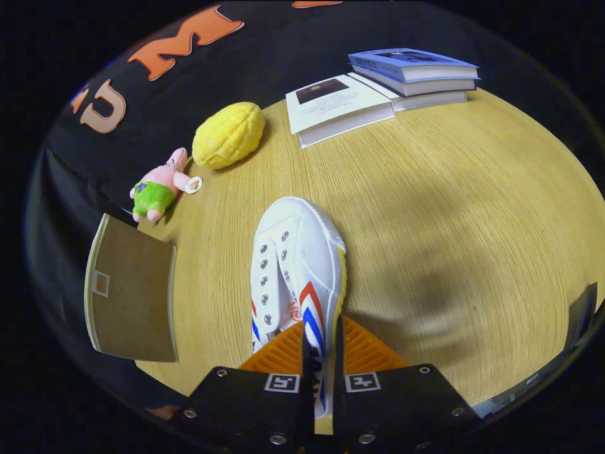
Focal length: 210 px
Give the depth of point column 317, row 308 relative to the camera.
It's 4.8in away.

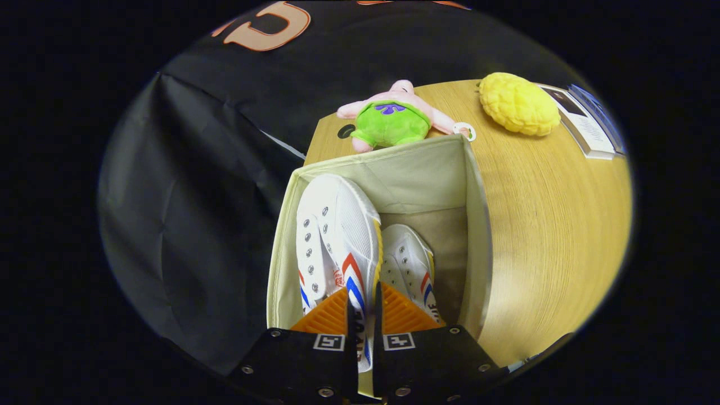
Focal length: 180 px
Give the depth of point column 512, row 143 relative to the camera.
It's 9.5in away.

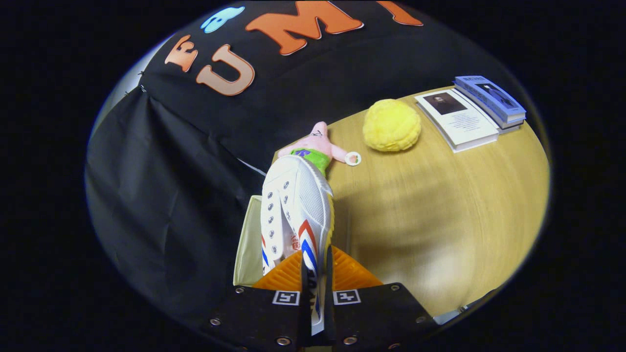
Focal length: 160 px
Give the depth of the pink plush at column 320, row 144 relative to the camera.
It's 17.8in away.

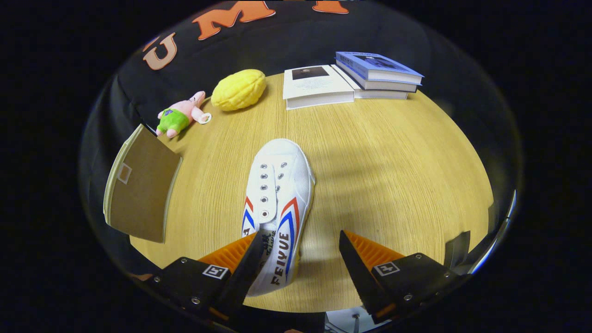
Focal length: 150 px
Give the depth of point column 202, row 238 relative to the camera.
It's 7.9in away.

